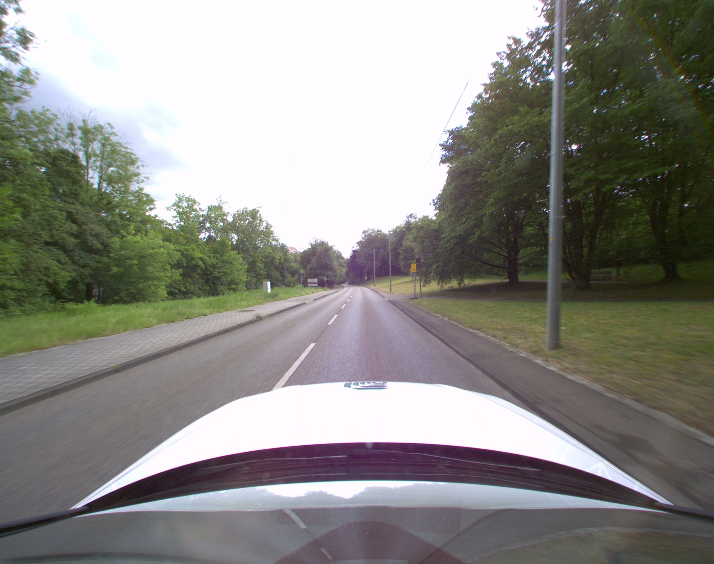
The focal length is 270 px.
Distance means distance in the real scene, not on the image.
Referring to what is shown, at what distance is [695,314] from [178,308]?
18.8m

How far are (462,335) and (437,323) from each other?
196cm

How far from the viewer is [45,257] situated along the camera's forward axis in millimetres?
15393

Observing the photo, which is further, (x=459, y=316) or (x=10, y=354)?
(x=459, y=316)

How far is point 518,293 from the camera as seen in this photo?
18.0m

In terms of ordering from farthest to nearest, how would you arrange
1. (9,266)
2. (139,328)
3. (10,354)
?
(9,266) → (139,328) → (10,354)

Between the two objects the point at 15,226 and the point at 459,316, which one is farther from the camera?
the point at 15,226

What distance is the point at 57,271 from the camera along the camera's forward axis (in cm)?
1713

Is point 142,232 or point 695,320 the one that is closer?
point 695,320

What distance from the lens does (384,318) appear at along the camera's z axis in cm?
1136

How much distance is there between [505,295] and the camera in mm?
17838

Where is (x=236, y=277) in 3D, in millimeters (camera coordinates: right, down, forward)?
(-20982, -534, 44641)

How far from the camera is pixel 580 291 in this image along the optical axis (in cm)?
1398

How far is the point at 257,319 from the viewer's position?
37.8ft

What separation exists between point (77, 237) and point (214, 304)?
15532mm

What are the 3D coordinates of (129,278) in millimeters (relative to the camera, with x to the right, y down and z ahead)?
(-19300, -145, 22188)

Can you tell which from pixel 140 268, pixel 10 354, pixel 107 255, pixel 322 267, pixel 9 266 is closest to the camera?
pixel 10 354

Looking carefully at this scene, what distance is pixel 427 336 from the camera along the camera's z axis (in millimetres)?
7297

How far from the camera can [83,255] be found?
68.1ft

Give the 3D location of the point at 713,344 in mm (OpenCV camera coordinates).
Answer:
(5398, 968, 4100)

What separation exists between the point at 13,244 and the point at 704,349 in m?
25.5

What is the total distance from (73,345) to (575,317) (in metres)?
13.0

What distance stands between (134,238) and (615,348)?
92.6ft
